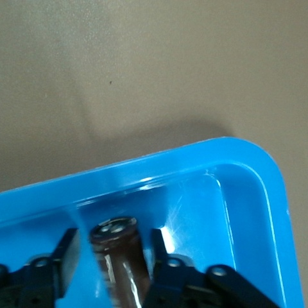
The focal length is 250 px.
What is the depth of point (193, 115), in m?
0.159
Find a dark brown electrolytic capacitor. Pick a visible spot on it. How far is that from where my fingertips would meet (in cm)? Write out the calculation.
Where the fingertips would meet: at (114, 250), depth ~ 16.4 cm
Dark brown electrolytic capacitor: at (119, 253), depth ~ 12.6 cm
Ahead = object depth - fingertip depth = 12.6 - 16.4 = -3.8 cm
Right of the fingertips ~ 0.5 cm
Down from the fingertips ~ -1.3 cm
Distance = sqrt(ahead**2 + right**2 + down**2) = sqrt((-3.8)**2 + 0.5**2 + (-1.3)**2) = 4.0 cm
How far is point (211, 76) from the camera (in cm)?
15.8
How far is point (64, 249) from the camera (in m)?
0.132
